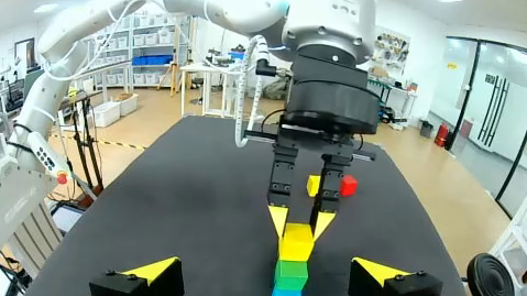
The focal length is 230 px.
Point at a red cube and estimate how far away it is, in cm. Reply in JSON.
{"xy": [349, 185], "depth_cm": 45.7}
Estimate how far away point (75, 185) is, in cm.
135.8
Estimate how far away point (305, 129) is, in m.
0.21
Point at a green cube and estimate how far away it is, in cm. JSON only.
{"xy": [291, 273], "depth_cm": 22.8}
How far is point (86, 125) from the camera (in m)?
1.07
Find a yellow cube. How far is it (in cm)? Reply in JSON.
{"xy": [297, 238], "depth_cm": 23.5}
